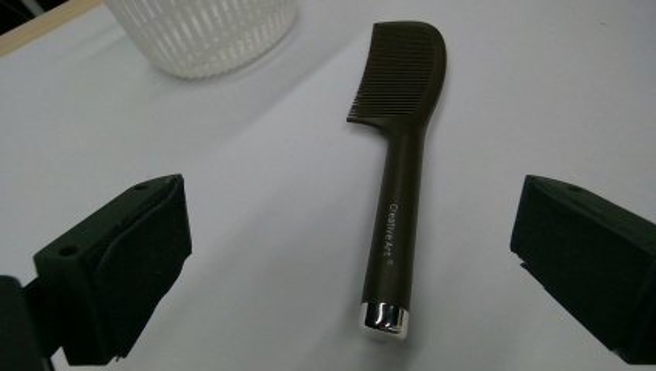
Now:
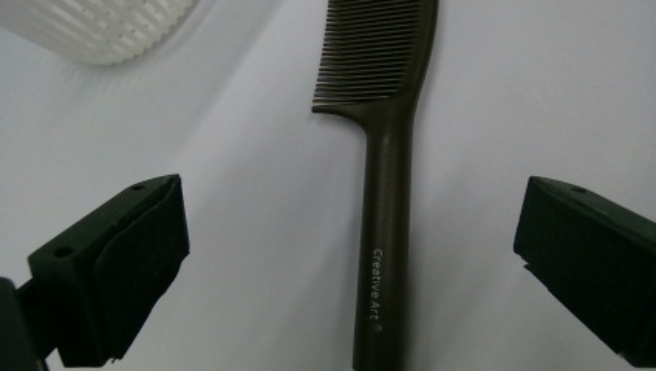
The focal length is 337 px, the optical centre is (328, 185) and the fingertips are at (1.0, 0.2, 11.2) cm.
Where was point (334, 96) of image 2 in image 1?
[365, 110]
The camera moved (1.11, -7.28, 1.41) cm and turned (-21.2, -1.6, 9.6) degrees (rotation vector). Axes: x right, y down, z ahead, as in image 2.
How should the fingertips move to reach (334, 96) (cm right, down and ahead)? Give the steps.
Match in image 1: (365, 110)
Lens distortion: small
Without the rotation = (365, 110) rotated by (21.2, 1.6, -9.6) degrees = (355, -48)
Shift in y = -48 - 96 = -144 px
Pixels from centre = -48 - 185 = -233 px
Depth = (focal length × move down - pixels from centre × move ahead) / shift = (337 × (-7.28) - (-233) × 1.41) / (-144) = (-2453.36 - (-328.53)) / (-144) = -2124.83 / (-144) = 14.8 cm
Right of the camera = (x - centre x) × depth / focal length = (334 - 328) × 14.8 / 337 = 0.3 cm
Down from the camera = (y - centre y) × depth / focal length = (96 - 185) × 14.8 / 337 = -3.9 cm
From the fingertips = (right, down, depth) - fingertips = (0.3, -3.9, 14.8) - (1.0, 0.2, 11.2) = (-0.7, -4.1, 3.6) cm
Is that point where the fingertips would close? no
